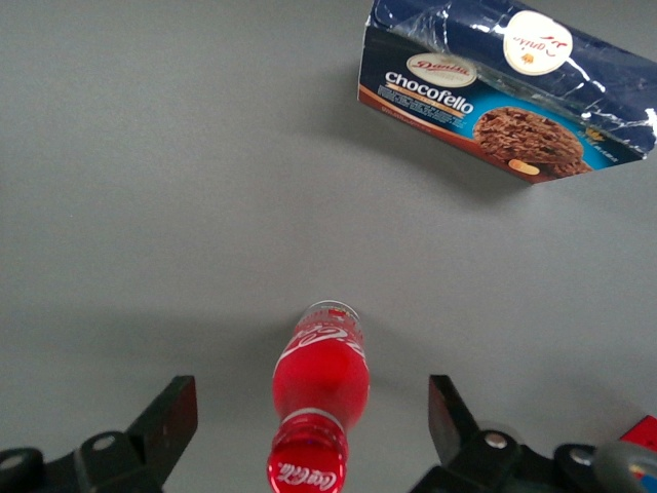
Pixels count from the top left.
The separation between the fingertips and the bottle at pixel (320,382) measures 36 mm.
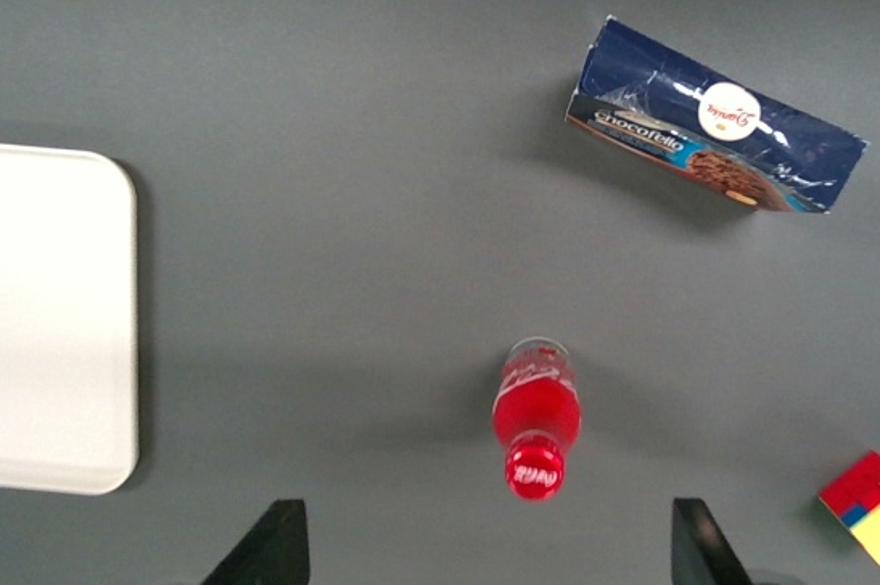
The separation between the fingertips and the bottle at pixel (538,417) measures 184 mm.
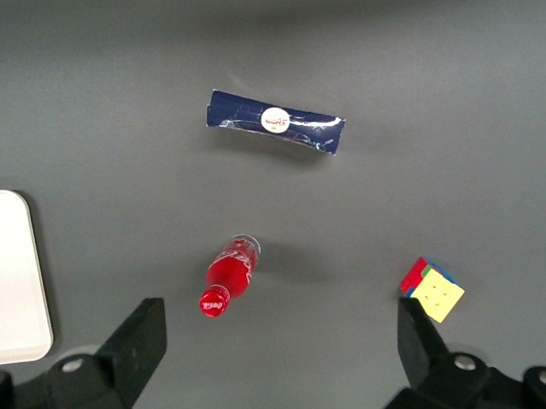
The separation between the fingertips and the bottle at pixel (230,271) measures 328 mm.
